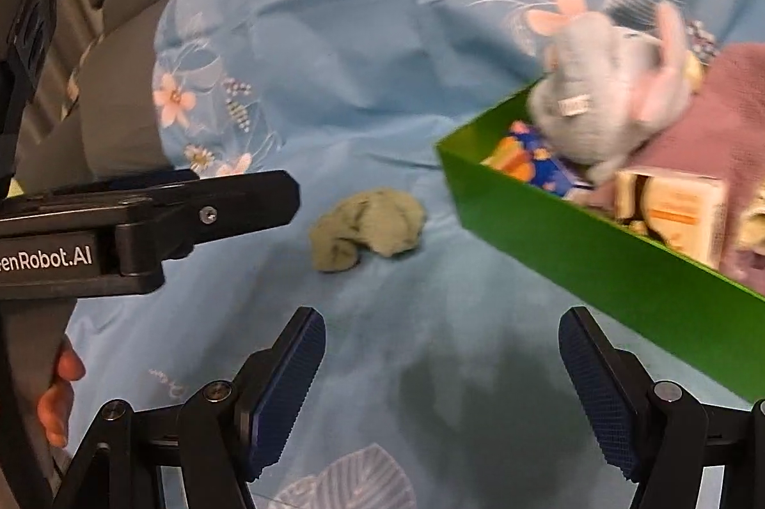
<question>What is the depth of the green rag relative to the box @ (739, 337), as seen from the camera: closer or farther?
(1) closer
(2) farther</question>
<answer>(2) farther</answer>
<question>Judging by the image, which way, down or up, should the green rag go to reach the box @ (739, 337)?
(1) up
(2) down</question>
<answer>(2) down</answer>
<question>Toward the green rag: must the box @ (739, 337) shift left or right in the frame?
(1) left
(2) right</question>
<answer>(1) left</answer>
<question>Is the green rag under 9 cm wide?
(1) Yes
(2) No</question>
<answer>(1) Yes</answer>
